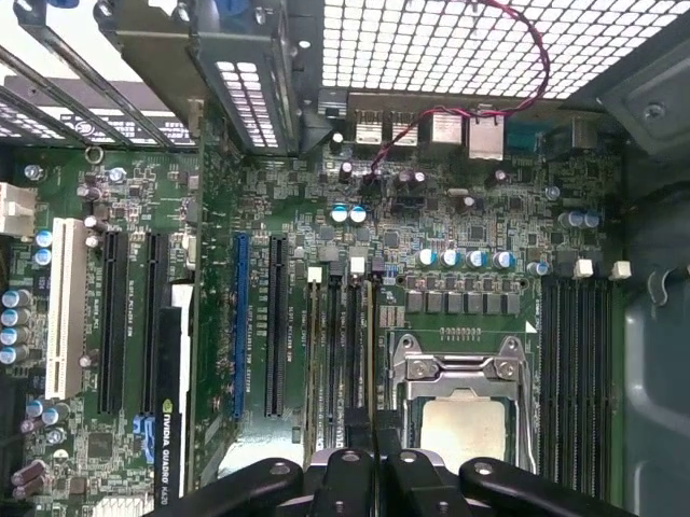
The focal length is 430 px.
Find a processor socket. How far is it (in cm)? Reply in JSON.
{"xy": [464, 400], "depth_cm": 21.7}
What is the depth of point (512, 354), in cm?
22.4
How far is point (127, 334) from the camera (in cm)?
21.5
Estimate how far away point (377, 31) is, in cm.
14.4
